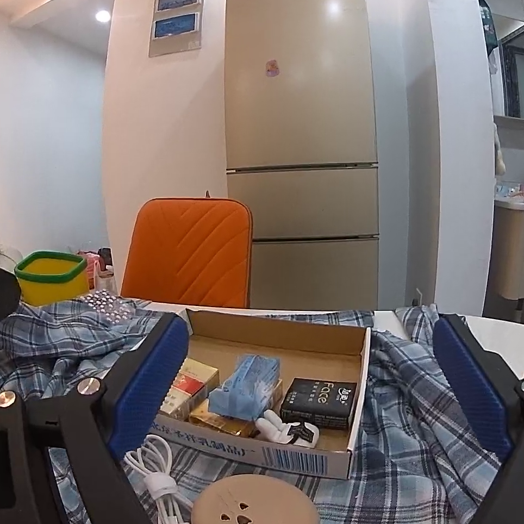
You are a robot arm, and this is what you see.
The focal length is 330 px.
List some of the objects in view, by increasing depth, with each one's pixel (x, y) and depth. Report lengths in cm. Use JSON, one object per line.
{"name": "blue plastic packet", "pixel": [246, 394], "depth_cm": 24.1}
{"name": "black small box", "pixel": [324, 404], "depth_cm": 26.3}
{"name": "shallow cardboard box", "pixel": [336, 353], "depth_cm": 37.0}
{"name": "yellow green bin", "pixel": [44, 278], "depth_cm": 40.4}
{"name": "orange chair", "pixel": [196, 251], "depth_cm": 61.8}

